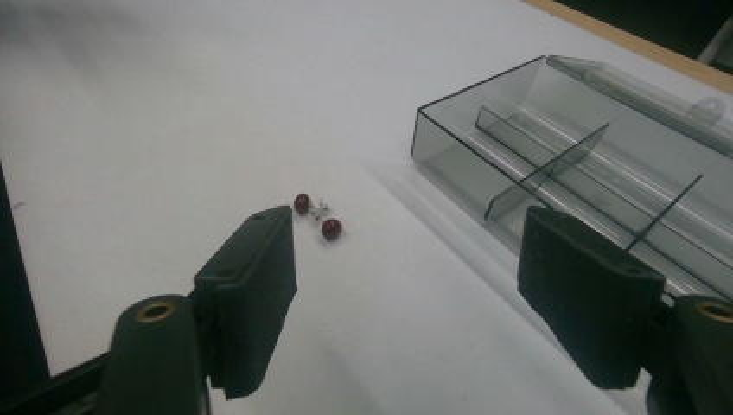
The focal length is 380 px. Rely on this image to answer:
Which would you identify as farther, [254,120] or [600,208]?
[254,120]

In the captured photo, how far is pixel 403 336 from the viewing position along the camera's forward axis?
167mm

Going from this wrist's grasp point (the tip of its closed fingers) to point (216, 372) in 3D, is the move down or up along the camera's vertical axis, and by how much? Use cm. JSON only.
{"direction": "down", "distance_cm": 2.4}

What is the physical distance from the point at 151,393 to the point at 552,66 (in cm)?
28.7

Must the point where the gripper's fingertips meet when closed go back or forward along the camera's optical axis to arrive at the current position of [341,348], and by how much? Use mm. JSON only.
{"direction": "forward", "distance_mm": 49}

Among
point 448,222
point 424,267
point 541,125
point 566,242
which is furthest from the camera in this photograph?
point 541,125

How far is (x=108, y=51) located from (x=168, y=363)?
349 mm

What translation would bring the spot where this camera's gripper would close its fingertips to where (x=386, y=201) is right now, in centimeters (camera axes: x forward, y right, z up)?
(10.8, 0.3, 1.0)

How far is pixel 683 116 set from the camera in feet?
0.977

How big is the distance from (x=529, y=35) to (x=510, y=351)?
0.344 metres

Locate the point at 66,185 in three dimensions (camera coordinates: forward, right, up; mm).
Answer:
(209, -168, 12)

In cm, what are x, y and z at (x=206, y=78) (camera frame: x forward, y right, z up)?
(29.1, -12.4, 10.0)

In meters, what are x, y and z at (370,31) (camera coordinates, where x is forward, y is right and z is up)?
(0.365, 0.005, 0.171)

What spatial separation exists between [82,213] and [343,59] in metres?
0.225

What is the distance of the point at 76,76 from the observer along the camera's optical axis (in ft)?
0.916

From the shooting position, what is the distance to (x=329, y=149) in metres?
0.246

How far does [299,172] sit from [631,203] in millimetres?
208

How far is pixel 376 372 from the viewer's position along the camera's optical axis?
0.512ft

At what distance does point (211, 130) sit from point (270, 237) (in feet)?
0.645

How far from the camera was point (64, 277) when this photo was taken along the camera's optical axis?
0.173 m

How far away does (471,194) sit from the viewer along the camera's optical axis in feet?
0.672

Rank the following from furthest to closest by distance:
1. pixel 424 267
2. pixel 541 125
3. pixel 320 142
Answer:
pixel 541 125, pixel 320 142, pixel 424 267

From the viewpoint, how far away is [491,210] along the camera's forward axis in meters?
0.198

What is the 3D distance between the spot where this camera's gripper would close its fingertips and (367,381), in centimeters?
7.7

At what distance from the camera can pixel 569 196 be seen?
23.0 centimetres

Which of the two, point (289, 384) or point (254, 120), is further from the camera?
point (254, 120)

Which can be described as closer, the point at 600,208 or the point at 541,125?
the point at 600,208
